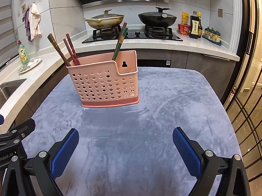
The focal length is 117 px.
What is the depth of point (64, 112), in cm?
34.6
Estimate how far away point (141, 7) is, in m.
0.94
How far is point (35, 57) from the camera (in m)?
0.75
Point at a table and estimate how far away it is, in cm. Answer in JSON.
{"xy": [144, 121], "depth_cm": 29.9}
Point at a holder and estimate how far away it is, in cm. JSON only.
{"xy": [104, 81], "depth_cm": 29.7}
